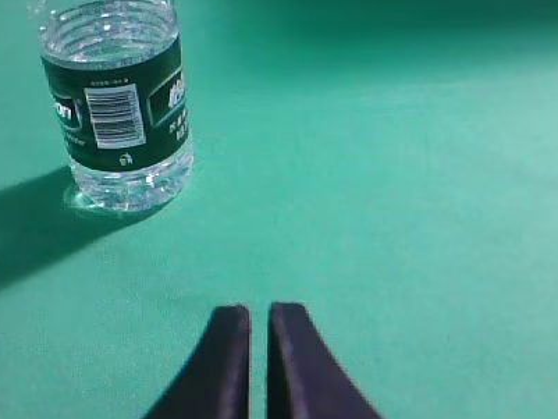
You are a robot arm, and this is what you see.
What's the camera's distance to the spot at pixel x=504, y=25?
46.3 cm

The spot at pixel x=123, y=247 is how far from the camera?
31.4 cm

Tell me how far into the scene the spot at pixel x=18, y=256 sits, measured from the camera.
31.1 cm

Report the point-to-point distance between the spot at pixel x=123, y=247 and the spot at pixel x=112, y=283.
2.2 cm

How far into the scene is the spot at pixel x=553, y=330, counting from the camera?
27.7 cm

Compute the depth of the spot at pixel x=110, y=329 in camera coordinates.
28.0 cm

